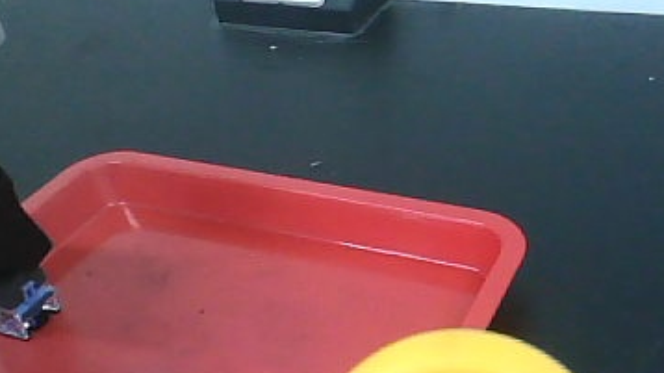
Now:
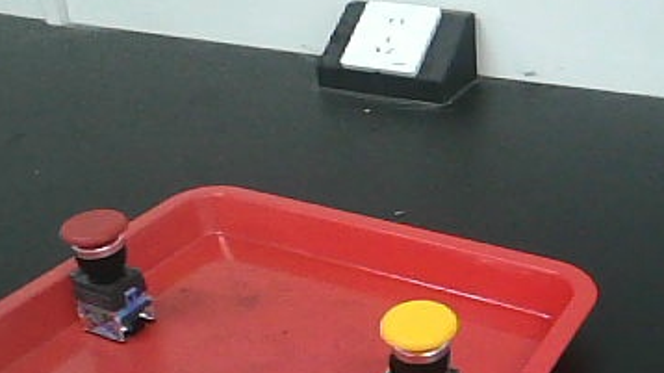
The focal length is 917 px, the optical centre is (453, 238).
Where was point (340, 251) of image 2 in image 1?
[255, 214]
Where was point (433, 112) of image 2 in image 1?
[344, 44]
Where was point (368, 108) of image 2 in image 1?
[274, 44]
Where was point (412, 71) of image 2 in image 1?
[317, 0]
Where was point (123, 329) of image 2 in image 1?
[25, 325]
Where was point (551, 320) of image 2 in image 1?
[482, 274]
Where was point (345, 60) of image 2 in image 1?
out of view
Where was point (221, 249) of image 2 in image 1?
[126, 220]
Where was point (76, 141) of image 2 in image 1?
out of view
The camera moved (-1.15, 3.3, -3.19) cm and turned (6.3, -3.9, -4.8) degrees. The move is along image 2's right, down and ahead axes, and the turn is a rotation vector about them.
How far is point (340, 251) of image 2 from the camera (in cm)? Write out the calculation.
In image 1: (255, 214)
Lens distortion: small
With the camera's turn undone = (255, 214) rotated by (-6.3, 3.9, 4.8) degrees = (318, 301)
Shift in y = 301 - 251 = 50 px
Pixels from centre = 301 - 238 = 63 px
Depth = (focal length · move down - pixels from centre · move ahead) / shift = (917 · 3.3 - 63 · (-3.19)) / 50 = (3026.1 - (-200.97)) / 50 = 3227.07 / 50 = 64.5 cm
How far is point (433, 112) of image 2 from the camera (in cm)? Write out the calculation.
In image 1: (344, 44)
Lens distortion: small
With the camera's turn undone = (344, 44) rotated by (-6.3, 3.9, 4.8) degrees = (420, 142)
Shift in y = 142 - 112 = 30 px
Pixels from centre = 142 - 238 = -96 px
Depth = (focal length · move down - pixels from centre · move ahead) / shift = (917 · 3.3 - (-96) · (-3.19)) / 30 = (3026.1 - 306.24) / 30 = 2719.86 / 30 = 90.7 cm
